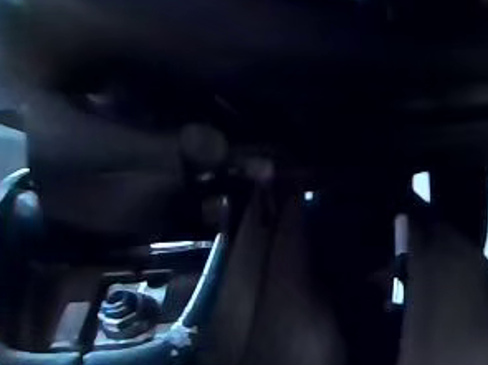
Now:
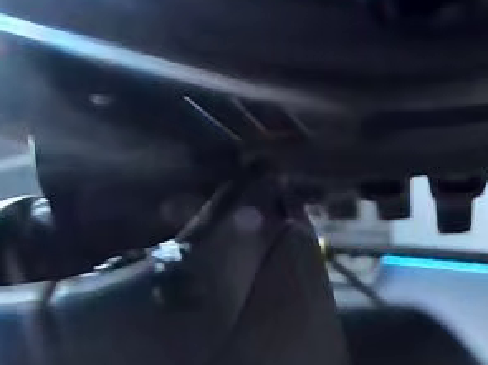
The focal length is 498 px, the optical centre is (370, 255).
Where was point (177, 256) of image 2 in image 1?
moved
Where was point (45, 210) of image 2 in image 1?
moved
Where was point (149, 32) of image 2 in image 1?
moved
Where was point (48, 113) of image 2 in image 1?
on the gripper
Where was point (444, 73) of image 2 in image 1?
on the gripper
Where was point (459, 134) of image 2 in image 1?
on the gripper
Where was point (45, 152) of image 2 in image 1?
on the gripper
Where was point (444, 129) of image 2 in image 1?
on the gripper
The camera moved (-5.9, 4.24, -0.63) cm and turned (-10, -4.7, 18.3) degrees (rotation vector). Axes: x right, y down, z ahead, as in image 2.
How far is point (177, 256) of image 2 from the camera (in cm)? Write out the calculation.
Match in image 1: it moved, so can't triangulate
Depth ≈ 5.4 cm
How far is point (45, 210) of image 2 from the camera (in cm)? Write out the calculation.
Match in image 1: it moved, so can't triangulate
Depth ≈ 6.9 cm
